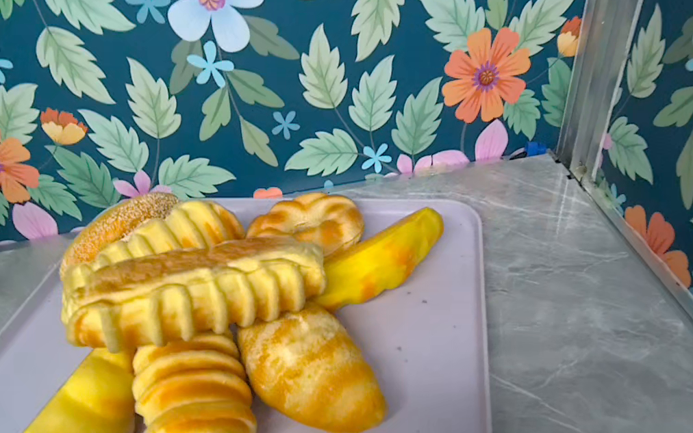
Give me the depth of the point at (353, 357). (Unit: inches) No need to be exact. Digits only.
11
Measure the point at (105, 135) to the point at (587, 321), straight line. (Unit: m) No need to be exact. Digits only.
0.46
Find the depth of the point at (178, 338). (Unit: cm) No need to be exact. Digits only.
25
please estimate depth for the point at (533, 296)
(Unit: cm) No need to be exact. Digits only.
34
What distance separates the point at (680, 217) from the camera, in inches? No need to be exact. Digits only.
16
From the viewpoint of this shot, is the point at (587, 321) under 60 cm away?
Yes
